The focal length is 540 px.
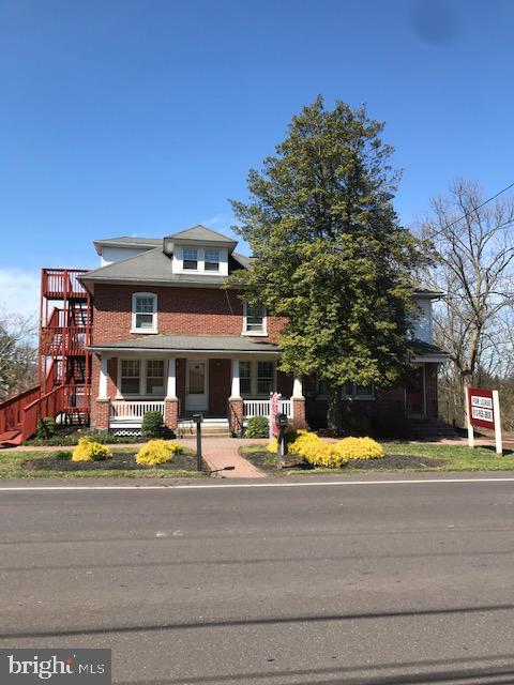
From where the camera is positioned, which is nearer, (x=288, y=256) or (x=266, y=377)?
(x=288, y=256)

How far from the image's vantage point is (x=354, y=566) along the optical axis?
570cm

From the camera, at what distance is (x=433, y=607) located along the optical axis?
4562 millimetres

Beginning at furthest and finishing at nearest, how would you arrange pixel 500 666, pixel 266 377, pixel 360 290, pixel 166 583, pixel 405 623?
pixel 266 377, pixel 360 290, pixel 166 583, pixel 405 623, pixel 500 666

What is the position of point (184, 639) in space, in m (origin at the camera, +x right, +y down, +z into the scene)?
(-0.53, 2.17, 3.94)

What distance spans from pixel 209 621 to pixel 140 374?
62.0 feet

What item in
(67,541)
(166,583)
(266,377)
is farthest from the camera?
(266,377)

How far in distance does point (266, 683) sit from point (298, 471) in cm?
938

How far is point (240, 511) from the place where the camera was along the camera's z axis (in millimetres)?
8414

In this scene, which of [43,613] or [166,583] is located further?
[166,583]

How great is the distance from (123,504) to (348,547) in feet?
13.5

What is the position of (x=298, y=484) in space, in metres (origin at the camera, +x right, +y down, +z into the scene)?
(0.85, 2.91, 11.02)

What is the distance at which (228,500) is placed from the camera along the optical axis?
9.29m

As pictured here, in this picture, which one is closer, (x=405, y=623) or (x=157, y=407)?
(x=405, y=623)

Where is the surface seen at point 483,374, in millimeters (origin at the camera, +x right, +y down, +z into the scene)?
(16384, 2285, 38906)

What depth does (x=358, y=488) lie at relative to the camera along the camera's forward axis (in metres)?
10.5

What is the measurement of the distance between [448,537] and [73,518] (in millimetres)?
5205

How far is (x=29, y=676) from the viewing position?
11.3ft

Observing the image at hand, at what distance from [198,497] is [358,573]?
15.1 feet

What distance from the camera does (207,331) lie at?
23266 millimetres

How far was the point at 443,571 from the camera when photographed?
5.55 m

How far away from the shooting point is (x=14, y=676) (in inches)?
135

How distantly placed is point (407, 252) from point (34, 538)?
637 inches
